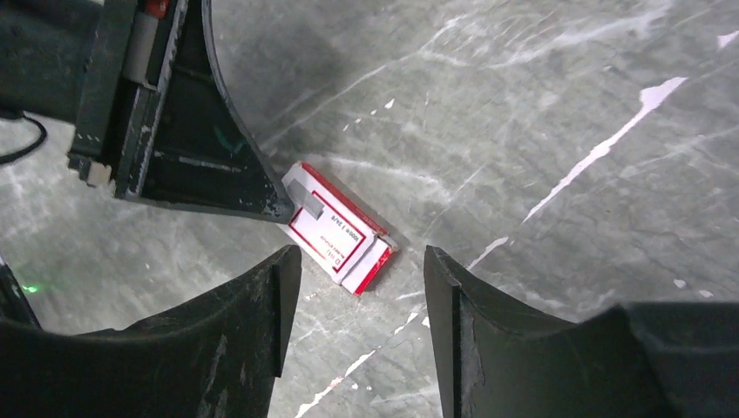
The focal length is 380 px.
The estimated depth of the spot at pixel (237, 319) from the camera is 0.084 m.
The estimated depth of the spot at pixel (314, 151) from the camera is 0.239 m.
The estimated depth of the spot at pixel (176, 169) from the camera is 0.175 m.
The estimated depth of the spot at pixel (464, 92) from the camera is 0.213 m.
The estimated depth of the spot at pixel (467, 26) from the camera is 0.214 m.
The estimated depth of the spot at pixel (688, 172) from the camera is 0.179 m.
